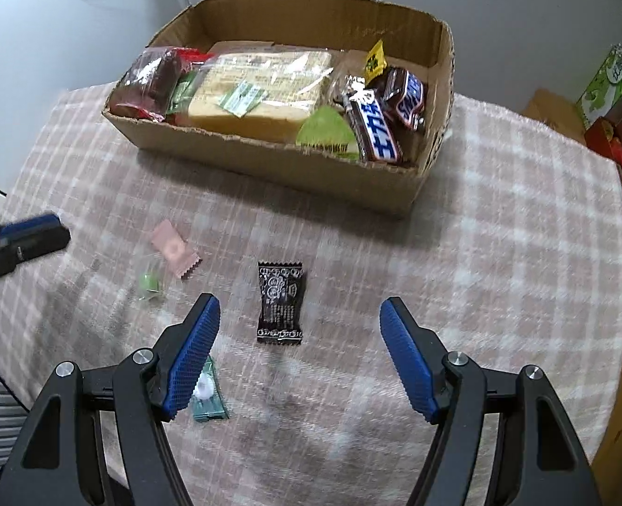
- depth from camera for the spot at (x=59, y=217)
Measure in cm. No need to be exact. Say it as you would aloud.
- Twenty-three centimetres.
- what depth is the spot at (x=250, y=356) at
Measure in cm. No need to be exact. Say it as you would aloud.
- Eighteen centimetres.
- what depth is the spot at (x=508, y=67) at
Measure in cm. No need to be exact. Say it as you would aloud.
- Forty-seven centimetres.
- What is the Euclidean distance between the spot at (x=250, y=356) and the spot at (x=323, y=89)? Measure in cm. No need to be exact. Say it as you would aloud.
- Nineteen centimetres.
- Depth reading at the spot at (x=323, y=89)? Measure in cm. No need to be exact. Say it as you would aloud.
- Seventeen centimetres.
